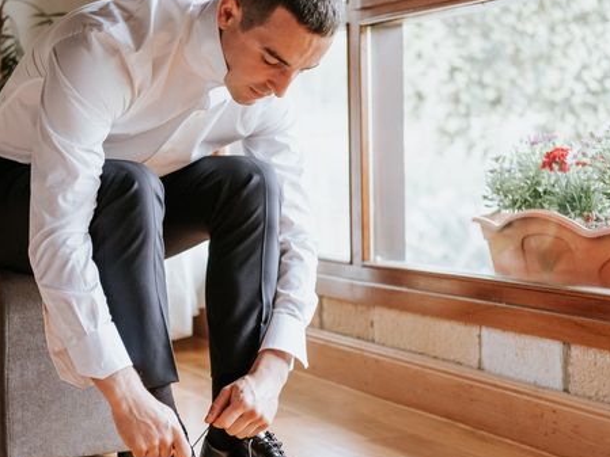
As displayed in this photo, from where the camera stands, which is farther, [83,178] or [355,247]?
[355,247]

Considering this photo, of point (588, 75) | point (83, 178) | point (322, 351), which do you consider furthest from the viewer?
point (322, 351)

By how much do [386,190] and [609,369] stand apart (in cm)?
88

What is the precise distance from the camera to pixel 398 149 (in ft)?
8.95

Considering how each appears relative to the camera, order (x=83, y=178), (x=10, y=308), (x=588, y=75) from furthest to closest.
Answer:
(x=588, y=75), (x=10, y=308), (x=83, y=178)

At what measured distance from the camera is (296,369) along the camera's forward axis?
2927 mm

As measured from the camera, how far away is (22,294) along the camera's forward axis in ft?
6.22

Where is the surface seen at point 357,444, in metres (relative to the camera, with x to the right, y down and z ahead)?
(0.11, 0.43, 2.18)

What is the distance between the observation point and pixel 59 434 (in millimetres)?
1951

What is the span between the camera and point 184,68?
1776 millimetres

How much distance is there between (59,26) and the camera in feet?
5.71

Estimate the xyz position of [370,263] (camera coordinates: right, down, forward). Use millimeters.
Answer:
(162, 88, 2727)

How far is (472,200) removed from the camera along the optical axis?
8.50 ft

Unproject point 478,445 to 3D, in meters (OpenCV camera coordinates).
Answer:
(0.35, 0.43, 2.18)

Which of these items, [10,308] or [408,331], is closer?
[10,308]

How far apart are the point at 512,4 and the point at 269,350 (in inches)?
43.5

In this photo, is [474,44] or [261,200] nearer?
[261,200]

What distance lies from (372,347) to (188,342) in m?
0.92

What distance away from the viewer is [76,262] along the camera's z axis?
1.58m

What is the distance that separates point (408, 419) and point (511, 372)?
26cm

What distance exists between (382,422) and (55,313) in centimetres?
99

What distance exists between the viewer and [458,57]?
8.60 ft

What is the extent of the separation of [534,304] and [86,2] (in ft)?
7.40
